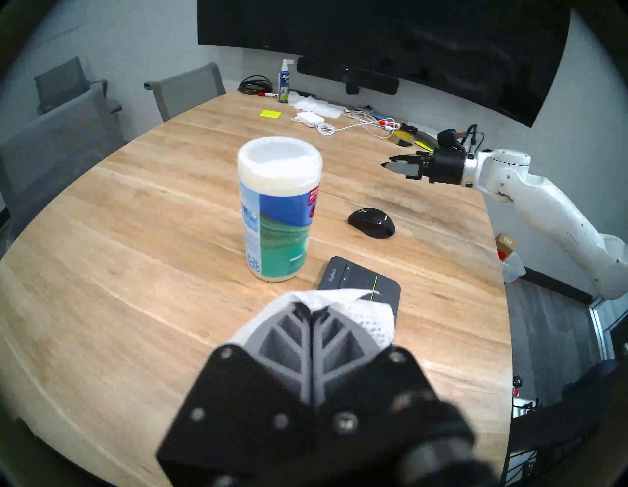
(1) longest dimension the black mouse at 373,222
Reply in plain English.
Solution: Measured along its longest side, the black mouse at 373,222 is about 0.10 metres.
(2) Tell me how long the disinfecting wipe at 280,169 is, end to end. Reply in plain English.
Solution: In the real world, the longest dimension of the disinfecting wipe at 280,169 is about 0.22 metres.
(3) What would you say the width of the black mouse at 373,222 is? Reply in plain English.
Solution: The black mouse at 373,222 has a width of 0.06 metres.
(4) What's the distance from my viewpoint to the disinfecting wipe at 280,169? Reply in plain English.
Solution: From where the picture was taken, the disinfecting wipe at 280,169 is about 0.27 metres away.
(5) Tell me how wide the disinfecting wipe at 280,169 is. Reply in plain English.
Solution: The physical width of the disinfecting wipe at 280,169 comes out to 0.10 metres.
